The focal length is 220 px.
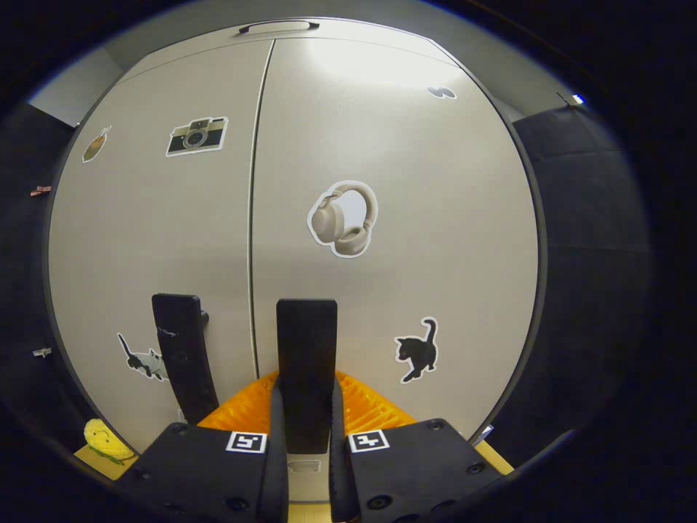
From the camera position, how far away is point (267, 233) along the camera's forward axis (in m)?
0.134

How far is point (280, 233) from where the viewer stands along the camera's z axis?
0.136 meters

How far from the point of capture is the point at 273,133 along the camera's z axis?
133 mm

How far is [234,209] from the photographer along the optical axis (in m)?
0.127

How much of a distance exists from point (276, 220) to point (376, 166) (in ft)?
0.295

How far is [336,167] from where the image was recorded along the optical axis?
0.146m

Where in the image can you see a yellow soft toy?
(101,438)

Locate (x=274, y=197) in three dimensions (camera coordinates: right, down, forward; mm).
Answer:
(-47, -49, 134)

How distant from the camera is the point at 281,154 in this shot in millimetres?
135

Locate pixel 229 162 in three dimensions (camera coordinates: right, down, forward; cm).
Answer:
(-7.9, -8.4, 12.4)

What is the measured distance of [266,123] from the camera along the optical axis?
13.1cm

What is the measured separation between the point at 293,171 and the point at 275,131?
1.90 inches

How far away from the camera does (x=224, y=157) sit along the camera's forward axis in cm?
12.3

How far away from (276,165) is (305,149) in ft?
0.086

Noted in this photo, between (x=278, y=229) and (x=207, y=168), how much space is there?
78mm
